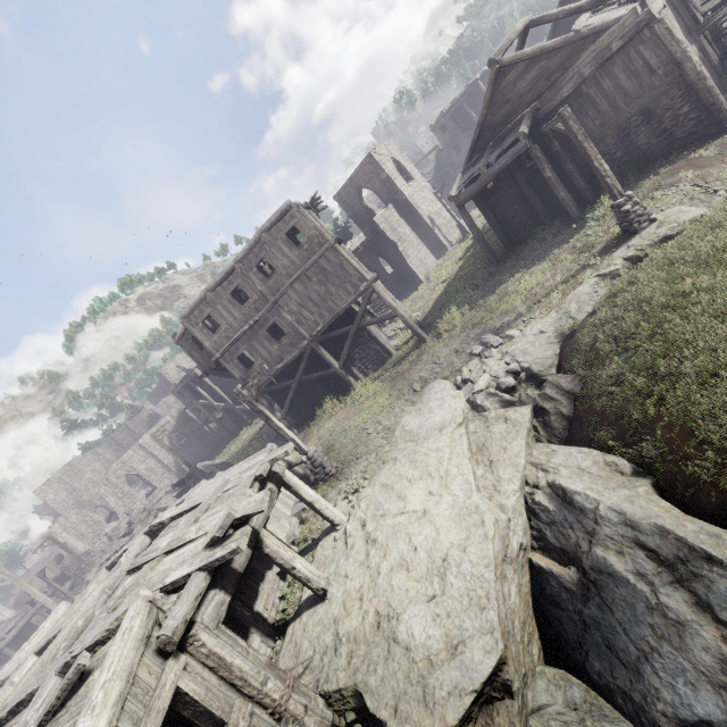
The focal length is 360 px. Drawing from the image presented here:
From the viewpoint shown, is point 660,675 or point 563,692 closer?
point 660,675

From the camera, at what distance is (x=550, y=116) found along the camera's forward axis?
17000 millimetres

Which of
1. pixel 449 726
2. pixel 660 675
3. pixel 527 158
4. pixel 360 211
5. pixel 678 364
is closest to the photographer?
pixel 449 726

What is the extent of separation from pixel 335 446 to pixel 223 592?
9.73 meters

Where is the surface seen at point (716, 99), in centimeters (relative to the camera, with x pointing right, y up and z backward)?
(1334, 999, -1375)

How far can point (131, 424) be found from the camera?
231 ft

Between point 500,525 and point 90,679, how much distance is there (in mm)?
7016

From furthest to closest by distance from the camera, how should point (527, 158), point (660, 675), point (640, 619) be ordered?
point (527, 158) > point (640, 619) > point (660, 675)

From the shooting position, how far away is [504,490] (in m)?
8.48

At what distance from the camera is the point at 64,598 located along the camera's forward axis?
37.8 m

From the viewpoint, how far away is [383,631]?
654 centimetres

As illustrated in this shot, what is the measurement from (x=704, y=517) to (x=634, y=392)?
2.65 metres

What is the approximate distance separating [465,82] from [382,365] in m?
83.8

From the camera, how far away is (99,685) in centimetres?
443

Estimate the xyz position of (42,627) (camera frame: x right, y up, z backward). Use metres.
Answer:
(-9.77, -8.04, -11.06)

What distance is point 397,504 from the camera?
950 centimetres

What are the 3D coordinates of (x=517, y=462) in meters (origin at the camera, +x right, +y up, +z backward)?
(3.79, -2.45, -8.95)

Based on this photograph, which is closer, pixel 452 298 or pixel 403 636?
pixel 403 636

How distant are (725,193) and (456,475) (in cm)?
1331

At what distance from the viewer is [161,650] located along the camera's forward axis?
5148 mm

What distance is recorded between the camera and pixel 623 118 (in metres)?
15.6

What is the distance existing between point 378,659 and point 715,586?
505cm

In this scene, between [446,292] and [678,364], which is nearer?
[678,364]
